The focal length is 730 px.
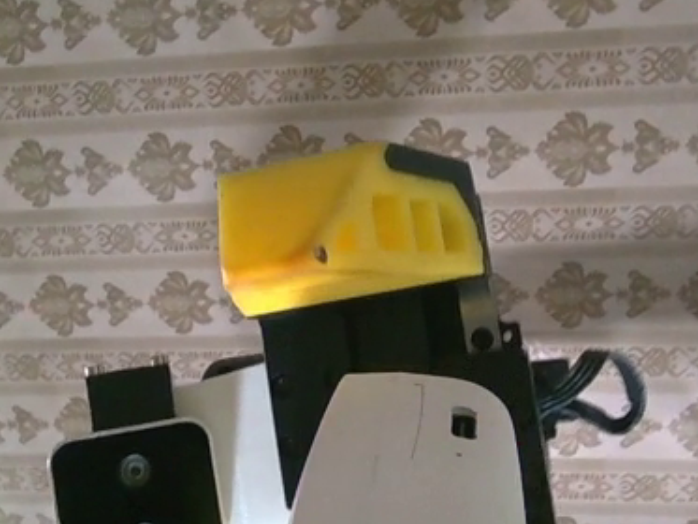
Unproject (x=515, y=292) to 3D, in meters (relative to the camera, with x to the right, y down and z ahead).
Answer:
(0.167, 0.031, 0.723)

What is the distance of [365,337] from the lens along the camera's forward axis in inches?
7.30

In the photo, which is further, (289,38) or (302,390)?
(289,38)

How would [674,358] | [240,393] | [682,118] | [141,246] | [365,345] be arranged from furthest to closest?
[141,246]
[674,358]
[682,118]
[240,393]
[365,345]

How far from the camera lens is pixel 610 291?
705 millimetres

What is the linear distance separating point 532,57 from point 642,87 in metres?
0.104

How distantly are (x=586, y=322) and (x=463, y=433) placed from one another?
2.165ft

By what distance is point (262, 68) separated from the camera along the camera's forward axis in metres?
0.718

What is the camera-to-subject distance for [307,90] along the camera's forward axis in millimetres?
716

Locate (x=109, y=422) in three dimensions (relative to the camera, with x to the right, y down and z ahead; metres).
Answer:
(-0.065, 0.044, 0.199)

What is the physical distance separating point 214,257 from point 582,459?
17.35 inches

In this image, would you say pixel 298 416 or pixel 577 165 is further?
pixel 577 165

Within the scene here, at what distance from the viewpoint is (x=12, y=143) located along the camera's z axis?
77.4cm

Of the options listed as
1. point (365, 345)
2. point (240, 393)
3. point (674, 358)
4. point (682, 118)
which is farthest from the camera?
point (674, 358)

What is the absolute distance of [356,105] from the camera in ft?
2.334

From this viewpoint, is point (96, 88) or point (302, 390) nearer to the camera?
point (302, 390)

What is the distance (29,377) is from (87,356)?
0.078 m

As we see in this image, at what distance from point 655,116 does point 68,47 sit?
565 millimetres

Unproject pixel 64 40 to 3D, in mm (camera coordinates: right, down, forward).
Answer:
(-276, -215, 743)

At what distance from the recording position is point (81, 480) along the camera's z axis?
18.4cm

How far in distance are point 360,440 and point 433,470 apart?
0.035 feet

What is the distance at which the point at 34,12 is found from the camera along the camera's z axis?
742mm

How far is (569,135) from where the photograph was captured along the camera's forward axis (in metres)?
0.682
